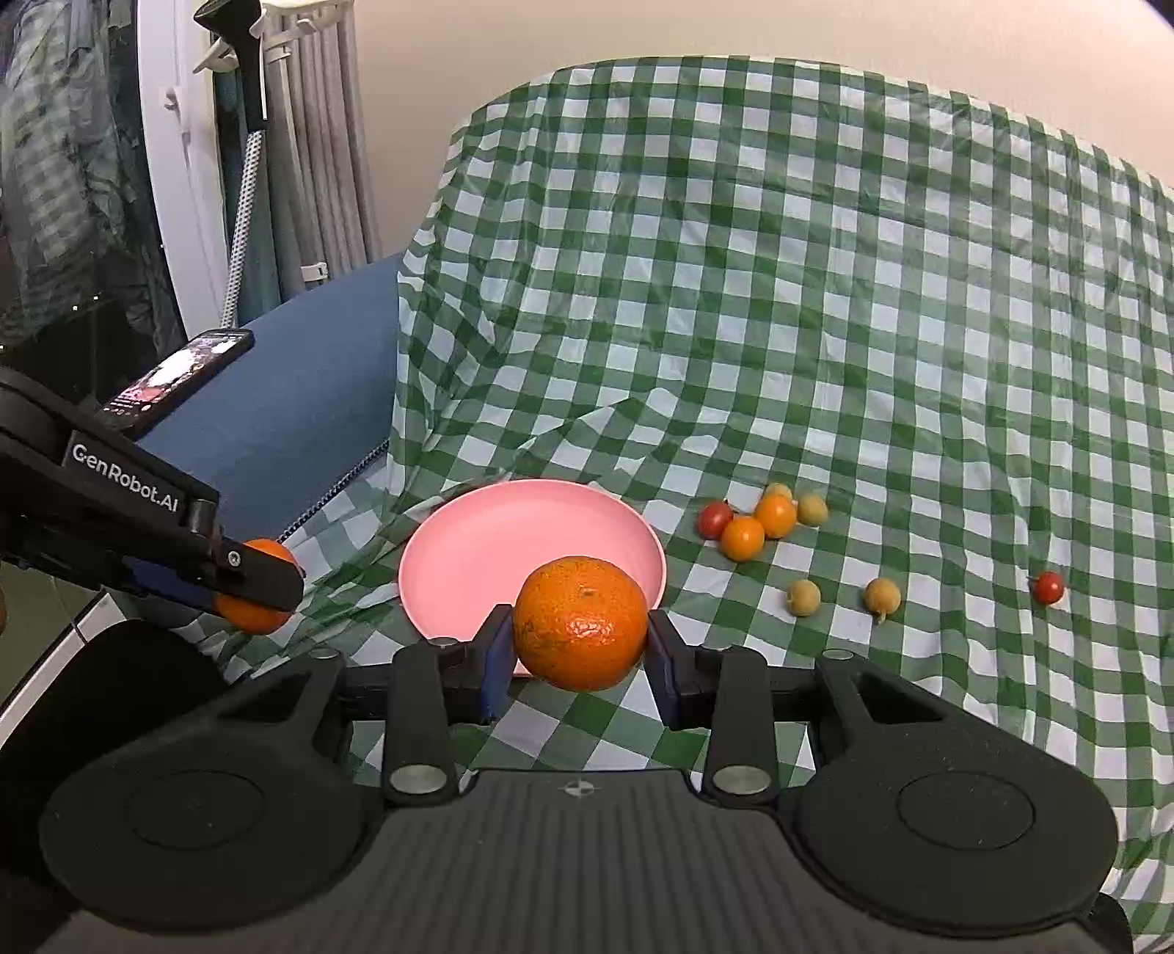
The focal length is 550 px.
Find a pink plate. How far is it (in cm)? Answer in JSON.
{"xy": [470, 558], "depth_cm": 43.2}
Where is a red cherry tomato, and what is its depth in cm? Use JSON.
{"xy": [715, 514], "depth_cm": 45.9}
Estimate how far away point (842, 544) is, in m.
0.446
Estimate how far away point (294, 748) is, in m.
0.058
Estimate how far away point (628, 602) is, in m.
0.129
